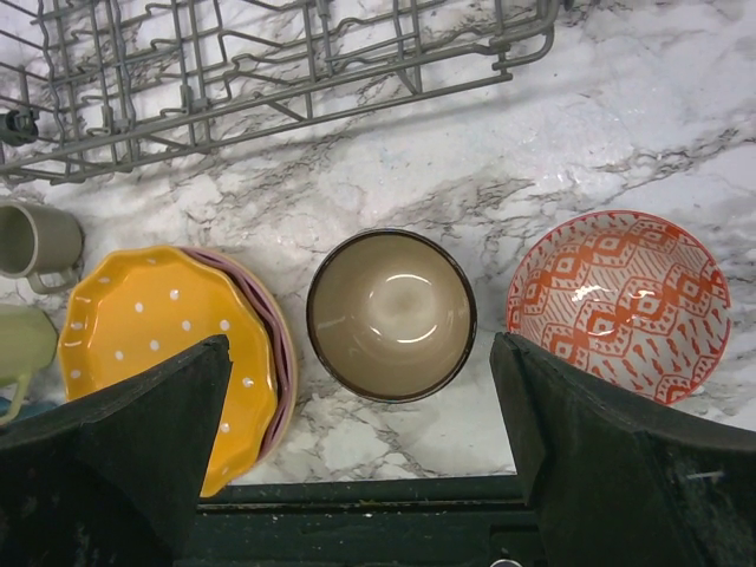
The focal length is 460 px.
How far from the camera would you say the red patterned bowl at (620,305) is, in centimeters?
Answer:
Roughly 30.3 centimeters.
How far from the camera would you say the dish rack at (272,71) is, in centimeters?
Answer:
Roughly 37.0 centimeters.
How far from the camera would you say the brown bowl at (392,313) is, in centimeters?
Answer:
Roughly 35.7 centimeters.
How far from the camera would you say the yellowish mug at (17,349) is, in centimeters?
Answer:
Roughly 41.7 centimeters.
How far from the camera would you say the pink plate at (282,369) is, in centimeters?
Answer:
Roughly 34.4 centimeters.
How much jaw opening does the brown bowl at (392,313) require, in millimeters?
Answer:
Roughly 113 millimeters.
